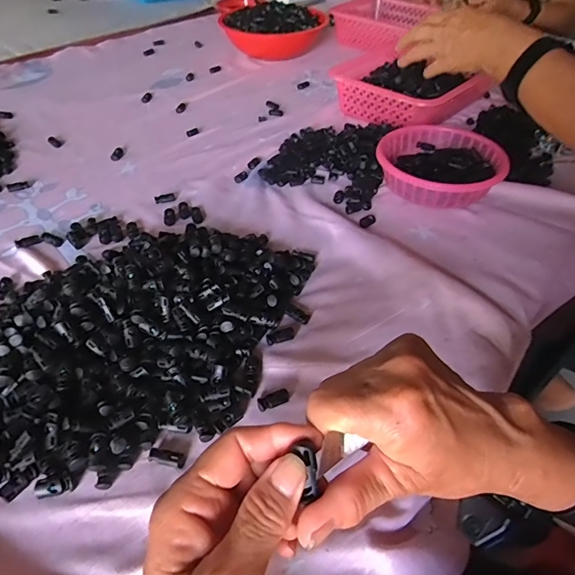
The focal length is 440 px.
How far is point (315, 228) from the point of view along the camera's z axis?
1.785 feet

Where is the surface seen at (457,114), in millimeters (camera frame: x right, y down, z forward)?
(289, -297, 754)

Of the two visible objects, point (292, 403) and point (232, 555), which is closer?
point (232, 555)

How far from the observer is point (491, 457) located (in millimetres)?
235

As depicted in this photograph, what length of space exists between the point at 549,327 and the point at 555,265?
0.436 ft

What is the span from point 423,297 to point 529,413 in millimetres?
215

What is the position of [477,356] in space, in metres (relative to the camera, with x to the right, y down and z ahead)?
(0.179, 0.064, 0.421)

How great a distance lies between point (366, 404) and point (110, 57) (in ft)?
3.342

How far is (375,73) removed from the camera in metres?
0.790

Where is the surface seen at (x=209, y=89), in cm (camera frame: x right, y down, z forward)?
(-15.2, -38.5, 83.9)

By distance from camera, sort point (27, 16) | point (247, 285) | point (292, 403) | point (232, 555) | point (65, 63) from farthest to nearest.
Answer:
point (27, 16)
point (65, 63)
point (247, 285)
point (292, 403)
point (232, 555)

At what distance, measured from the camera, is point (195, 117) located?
0.754 m

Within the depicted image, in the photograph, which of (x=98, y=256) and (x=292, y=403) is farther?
(x=98, y=256)

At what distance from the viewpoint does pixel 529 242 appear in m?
0.560

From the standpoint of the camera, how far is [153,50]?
986 mm

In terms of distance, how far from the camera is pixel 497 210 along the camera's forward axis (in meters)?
0.582

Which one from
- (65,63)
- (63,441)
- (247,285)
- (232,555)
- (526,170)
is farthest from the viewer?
(65,63)

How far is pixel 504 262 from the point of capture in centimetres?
50.8

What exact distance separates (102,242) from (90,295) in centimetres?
13.8

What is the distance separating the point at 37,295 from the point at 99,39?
88.3 cm

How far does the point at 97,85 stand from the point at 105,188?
14.59 inches

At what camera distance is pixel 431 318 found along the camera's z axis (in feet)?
1.489

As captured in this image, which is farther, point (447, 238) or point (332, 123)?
point (332, 123)
